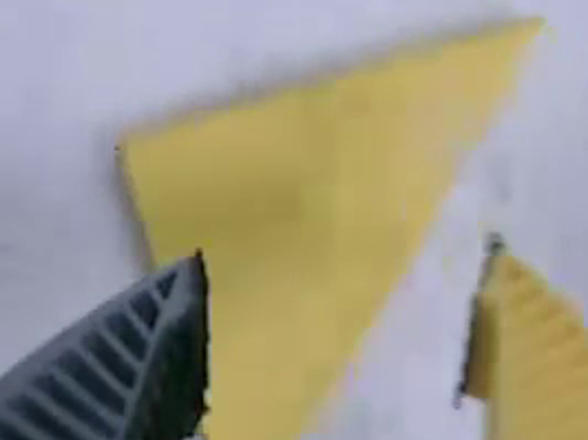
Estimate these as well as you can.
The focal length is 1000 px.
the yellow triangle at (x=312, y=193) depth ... 15.4 centimeters
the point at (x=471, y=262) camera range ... 16.5 centimeters
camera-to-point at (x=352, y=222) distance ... 15.5 centimeters
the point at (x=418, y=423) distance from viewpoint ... 17.3 centimeters
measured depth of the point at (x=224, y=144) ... 15.2 centimeters
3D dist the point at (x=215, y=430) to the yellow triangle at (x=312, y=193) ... 4.2 centimeters
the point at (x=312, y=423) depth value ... 17.3 centimeters
